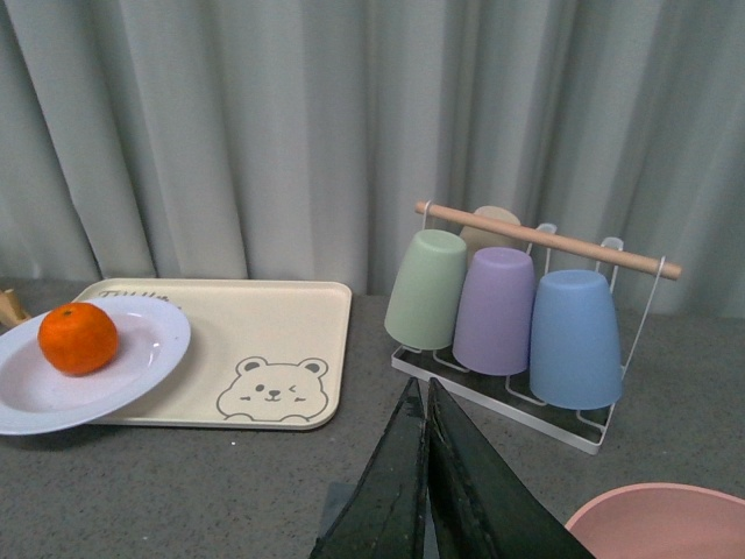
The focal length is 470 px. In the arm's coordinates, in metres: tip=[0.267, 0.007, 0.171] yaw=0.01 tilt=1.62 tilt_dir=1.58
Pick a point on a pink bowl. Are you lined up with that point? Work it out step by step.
Pink bowl: pixel (645, 521)
Spot straight below the gripper: below the image
Error right in the image ~ 0.155 m
Error up in the image ~ 0.103 m
Image right, in the arm's axes = (cos(yaw), sin(yaw)) = (cos(0.01), sin(0.01)) = (1.000, 0.010)
Image up, in the arm's axes = (-sin(yaw), cos(yaw)) = (-0.010, 1.000)
Move = error right * image right + error up * image up = 0.155 * (1.000, 0.010) + 0.103 * (-0.010, 1.000) = (0.154, 0.105) m
New position = tip + move = (0.267, 0.007) + (0.154, 0.105) = (0.421, 0.112) m
Length of the move = sqrt(0.154**2 + 0.105**2) = 0.186 m
Lined up (within 0.02 m)? 0.186 >= 0.02, so no
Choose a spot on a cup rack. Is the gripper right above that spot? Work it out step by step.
Cup rack: pixel (508, 396)
Spot straight below the gripper: below the image
Error right in the image ~ 0.126 m
Error up in the image ~ 0.290 m
Image right, in the arm's axes = (cos(yaw), sin(yaw)) = (cos(0.01), sin(0.01)) = (1.000, 0.010)
Image up, in the arm's axes = (-sin(yaw), cos(yaw)) = (-0.010, 1.000)
Move = error right * image right + error up * image up = 0.126 * (1.000, 0.010) + 0.290 * (-0.010, 1.000) = (0.123, 0.291) m
New position = tip + move = (0.267, 0.007) + (0.123, 0.291) = (0.390, 0.298) m
Length of the move = sqrt(0.123**2 + 0.291**2) = 0.316 m
Lined up (within 0.02 m)? 0.316 >= 0.02, so no
